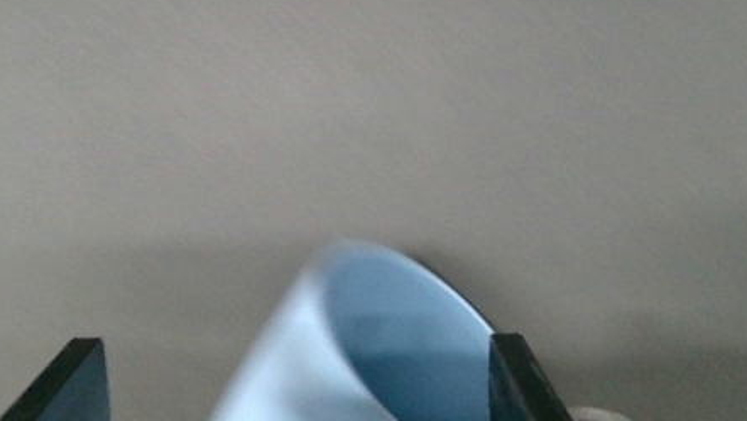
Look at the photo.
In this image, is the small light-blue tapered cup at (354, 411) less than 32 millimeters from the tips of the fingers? Yes.
